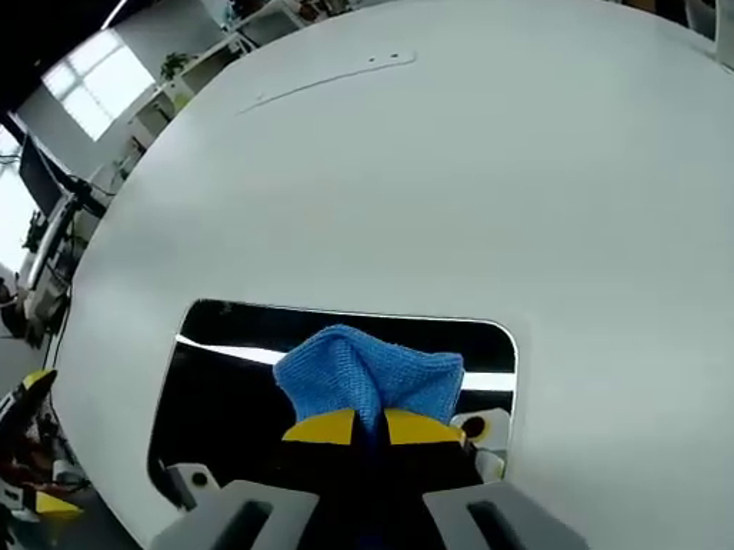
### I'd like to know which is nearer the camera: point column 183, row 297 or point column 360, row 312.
Point column 360, row 312.

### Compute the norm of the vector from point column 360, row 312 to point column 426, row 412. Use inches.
2.9in.

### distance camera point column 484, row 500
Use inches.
2.2in.

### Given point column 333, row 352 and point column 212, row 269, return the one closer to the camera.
Point column 333, row 352.

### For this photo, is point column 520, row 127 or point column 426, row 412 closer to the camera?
Point column 426, row 412.

